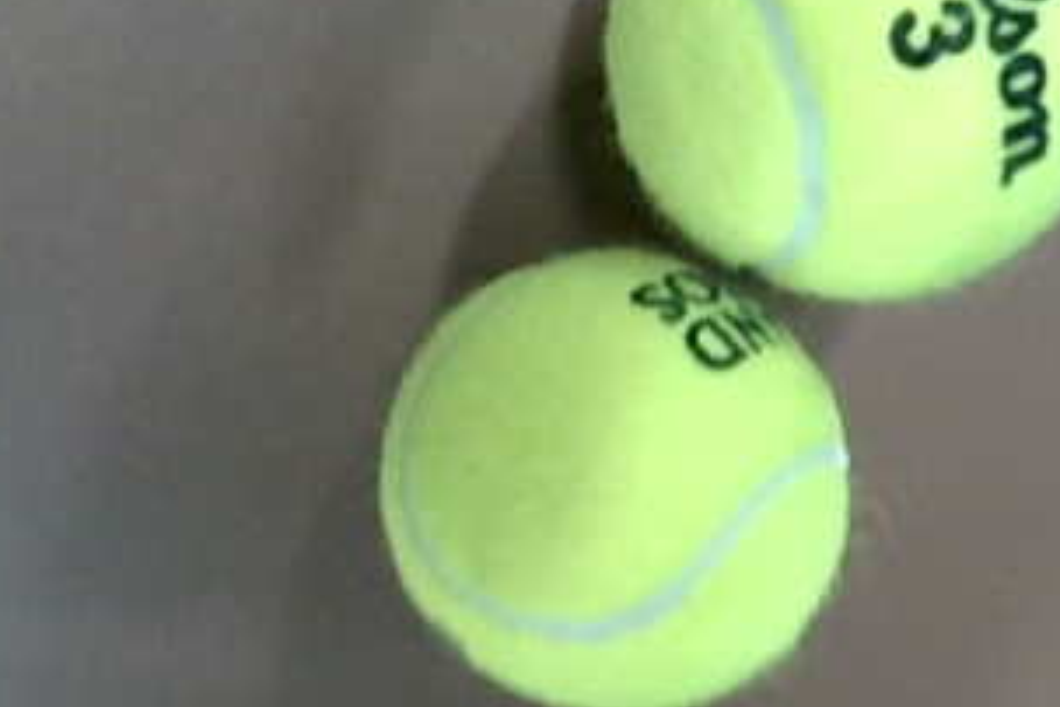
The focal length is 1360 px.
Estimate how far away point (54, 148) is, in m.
0.200
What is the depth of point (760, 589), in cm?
17.9
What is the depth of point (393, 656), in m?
0.242
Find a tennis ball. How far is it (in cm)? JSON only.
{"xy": [610, 442], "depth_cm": 17.2}
